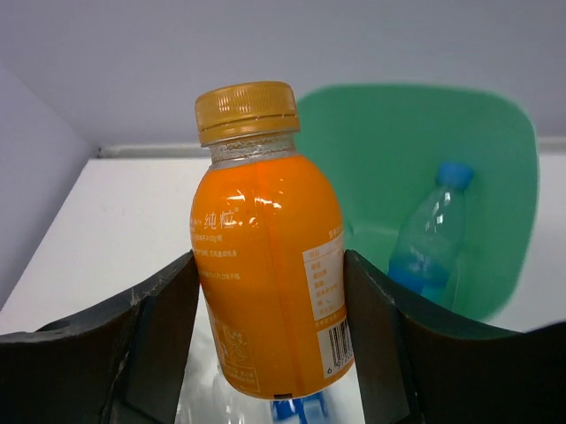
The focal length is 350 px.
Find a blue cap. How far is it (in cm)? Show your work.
Position in the image: (455, 175)
Edge pixels: (438, 170), (472, 180)
Span in the image = √((472 - 438)² + (180 - 170)²) = 35 px
True span ≈ 3.2 cm
Depth = focal length × true span / span in the image = 350 × 3.2 / 35 = 32.0 cm
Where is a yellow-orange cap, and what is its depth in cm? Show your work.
Position in the image: (248, 112)
Edge pixels: (196, 119), (294, 103)
Span in the image = √((294 - 196)² + (119 - 103)²) = 99 px
True span ≈ 3.6 cm
Depth = focal length × true span / span in the image = 350 × 3.6 / 99 = 12.7 cm
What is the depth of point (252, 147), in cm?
12.1
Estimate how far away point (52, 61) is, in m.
0.621
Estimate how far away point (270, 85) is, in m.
0.120
